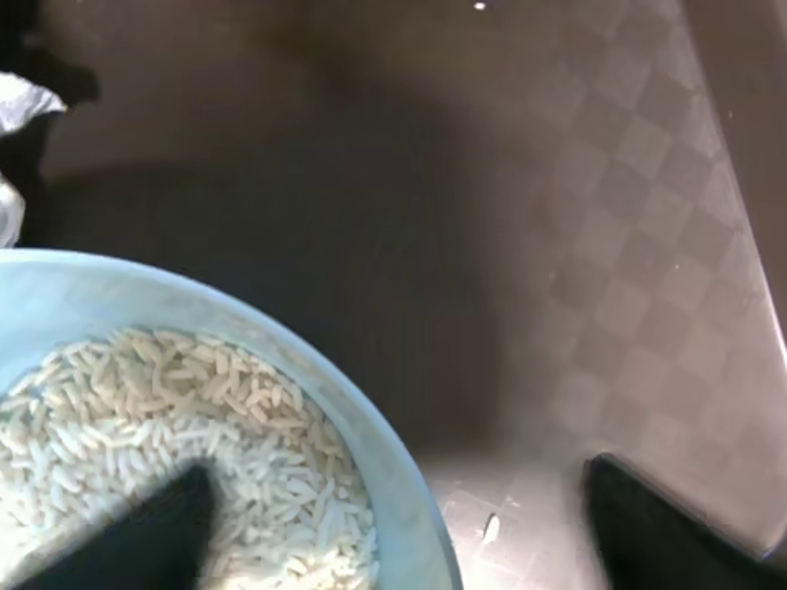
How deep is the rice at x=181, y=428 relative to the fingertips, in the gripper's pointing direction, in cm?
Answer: 1.3 cm.
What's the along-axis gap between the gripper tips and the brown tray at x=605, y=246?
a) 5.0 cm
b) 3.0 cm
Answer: a
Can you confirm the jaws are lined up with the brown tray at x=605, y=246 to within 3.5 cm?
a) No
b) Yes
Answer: a
